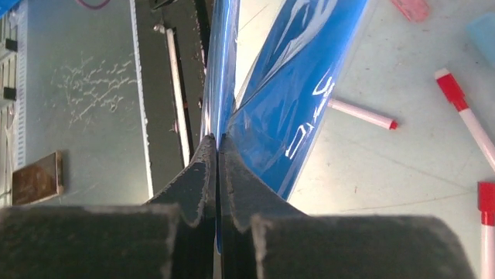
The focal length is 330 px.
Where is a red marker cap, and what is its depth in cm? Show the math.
Pixel: (488, 204)
Endpoints: (488, 182), (488, 225)
Size in the image = 225 - 182 = 43 px
Physical size ≈ 3.4 cm
Distance = focal length × physical size / size in the image = 330 × 3.4 / 43 = 26.1 cm
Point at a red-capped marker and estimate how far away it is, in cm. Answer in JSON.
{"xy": [447, 84], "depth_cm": 29.3}
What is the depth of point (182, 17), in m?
0.500
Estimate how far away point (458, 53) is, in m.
0.302
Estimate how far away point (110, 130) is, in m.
0.542
